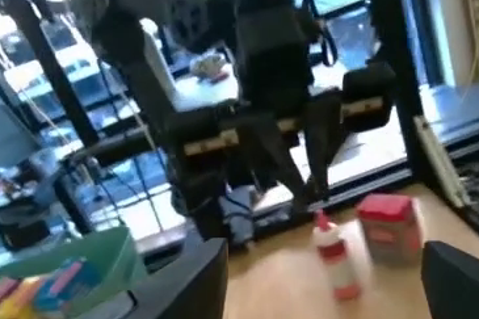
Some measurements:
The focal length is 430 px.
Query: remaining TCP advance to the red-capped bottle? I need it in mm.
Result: 343 millimetres from the fingertips.
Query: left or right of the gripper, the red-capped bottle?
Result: Going by the photo, right.
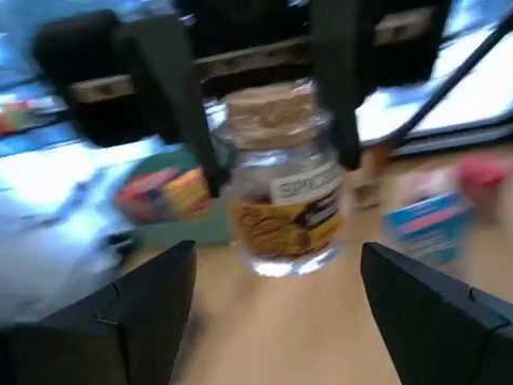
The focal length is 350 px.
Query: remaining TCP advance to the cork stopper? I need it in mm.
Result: 9 millimetres from the fingertips.
